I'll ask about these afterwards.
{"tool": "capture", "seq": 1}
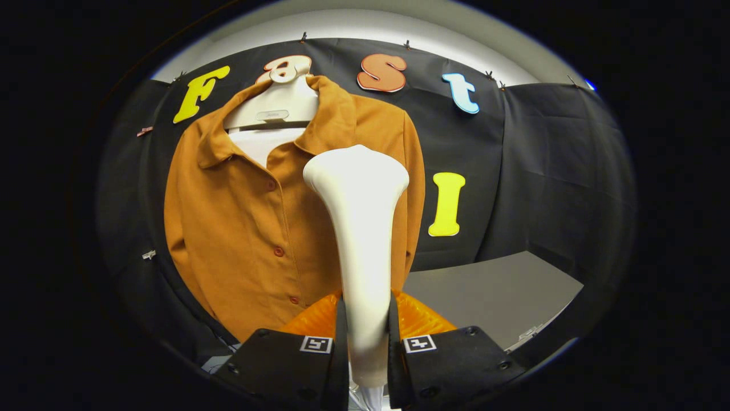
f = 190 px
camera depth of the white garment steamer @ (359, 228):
11.5 centimetres
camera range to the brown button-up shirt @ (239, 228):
20.5 centimetres
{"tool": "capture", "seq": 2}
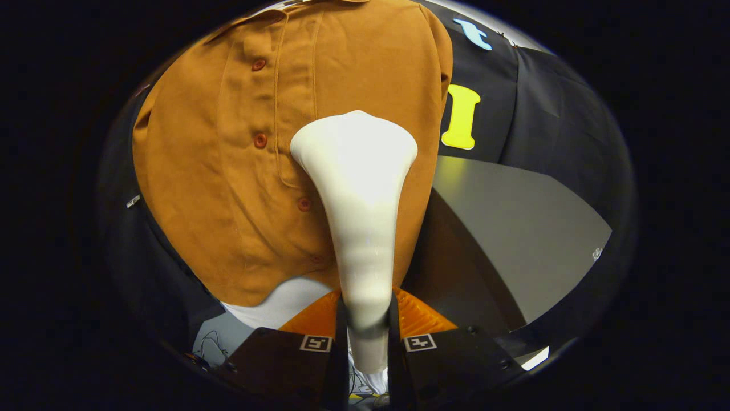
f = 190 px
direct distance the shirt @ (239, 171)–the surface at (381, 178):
14.3 centimetres
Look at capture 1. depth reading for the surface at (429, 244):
80.2 centimetres
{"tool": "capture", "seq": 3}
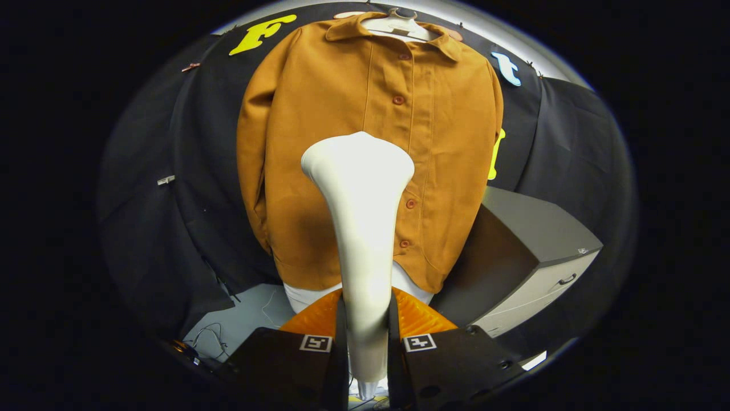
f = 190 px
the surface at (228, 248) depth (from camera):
72.0 centimetres
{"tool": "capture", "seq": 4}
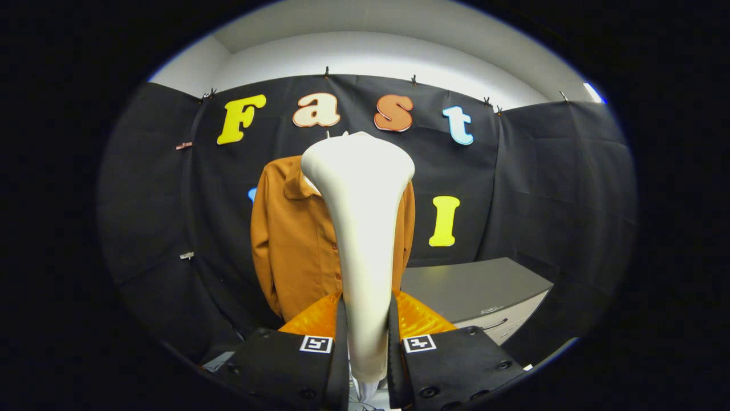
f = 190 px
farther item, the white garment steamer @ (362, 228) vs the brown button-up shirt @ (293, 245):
the brown button-up shirt
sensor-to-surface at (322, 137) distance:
78.3 centimetres
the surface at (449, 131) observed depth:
86.7 centimetres
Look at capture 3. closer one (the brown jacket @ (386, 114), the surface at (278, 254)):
the brown jacket @ (386, 114)
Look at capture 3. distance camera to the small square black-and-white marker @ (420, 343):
6.1 centimetres
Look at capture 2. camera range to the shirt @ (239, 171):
14.9 centimetres
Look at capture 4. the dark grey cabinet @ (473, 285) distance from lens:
46.4 centimetres
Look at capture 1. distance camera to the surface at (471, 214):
82.1 centimetres
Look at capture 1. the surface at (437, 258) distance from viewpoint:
83.9 centimetres
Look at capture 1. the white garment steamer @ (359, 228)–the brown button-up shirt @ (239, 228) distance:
19.1 centimetres
